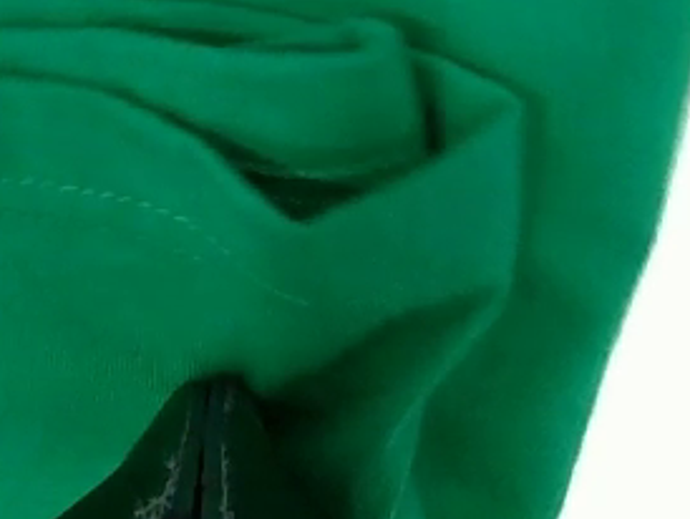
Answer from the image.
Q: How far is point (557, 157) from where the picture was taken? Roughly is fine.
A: It's about 12 cm away.
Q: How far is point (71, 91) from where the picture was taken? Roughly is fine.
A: It's about 12 cm away.
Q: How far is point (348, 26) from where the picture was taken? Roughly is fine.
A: It's about 12 cm away.
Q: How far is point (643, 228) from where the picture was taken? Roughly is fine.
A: It's about 12 cm away.
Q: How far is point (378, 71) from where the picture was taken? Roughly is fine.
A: It's about 12 cm away.
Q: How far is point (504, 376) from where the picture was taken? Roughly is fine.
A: It's about 13 cm away.
